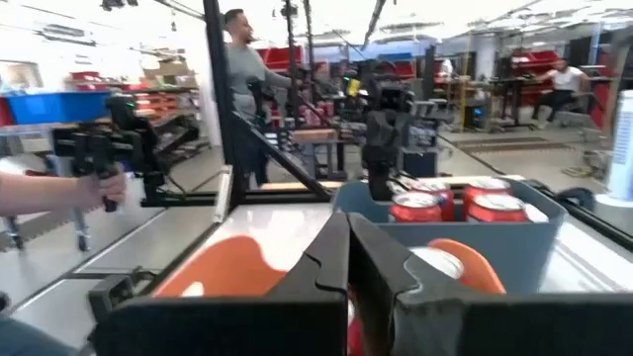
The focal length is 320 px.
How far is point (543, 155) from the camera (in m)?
4.27
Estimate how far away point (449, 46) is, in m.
4.58
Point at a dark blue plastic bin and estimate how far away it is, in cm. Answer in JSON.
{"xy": [515, 245], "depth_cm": 35.7}
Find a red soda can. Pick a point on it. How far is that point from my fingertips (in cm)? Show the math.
Where the fingertips would meet: at (347, 234), depth ≈ 10.9 cm
Red soda can: at (436, 188), depth ≈ 46.7 cm
Forward = object depth − fingertip depth = 46.7 − 10.9 = 35.8 cm
Right of the fingertips ≈ 16.5 cm
Down from the fingertips ≈ -0.5 cm
Total distance = √(forward² + right² + down²) = √(35.8² + 16.5² + (-0.5)²) = 39.4 cm
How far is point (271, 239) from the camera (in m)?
0.62
